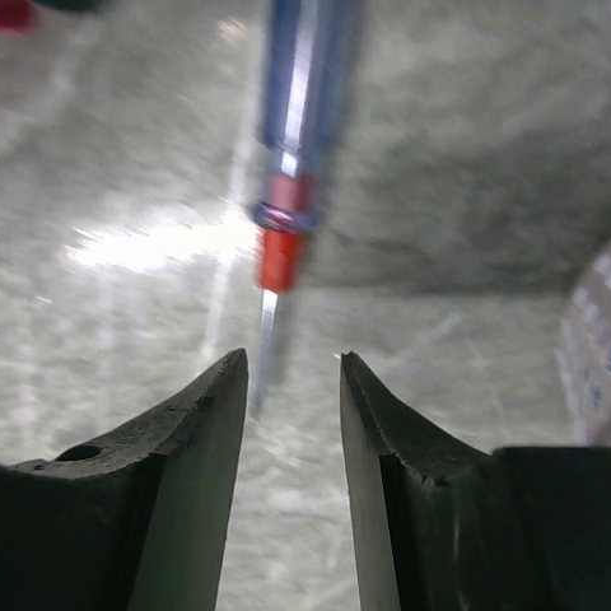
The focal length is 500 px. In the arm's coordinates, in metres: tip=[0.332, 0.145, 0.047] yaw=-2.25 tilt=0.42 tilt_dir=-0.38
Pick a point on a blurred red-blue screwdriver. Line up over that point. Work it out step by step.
Blurred red-blue screwdriver: pixel (289, 140)
Spot straight below the gripper: (307, 309)
Error right in the image: about -0.003 m
Error up in the image: about 0.061 m
Image right, in the arm's axes = (cos(yaw), sin(yaw)) = (cos(-2.25), sin(-2.25)) = (-0.628, -0.778)
Image up, in the arm's axes = (-sin(yaw), cos(yaw)) = (0.778, -0.628)
Move = error right * image right + error up * image up = -0.003 * (-0.628, -0.778) + 0.061 * (0.778, -0.628) = (0.049, -0.036) m
Goal = tip + move = (0.332, 0.145) + (0.049, -0.036) = (0.381, 0.109) m
Distance to move = sqrt(0.049^2 + (-0.036)^2) = 0.061 m
Lined up before the move (within 0.02 m)? 0.061 >= 0.02, so no
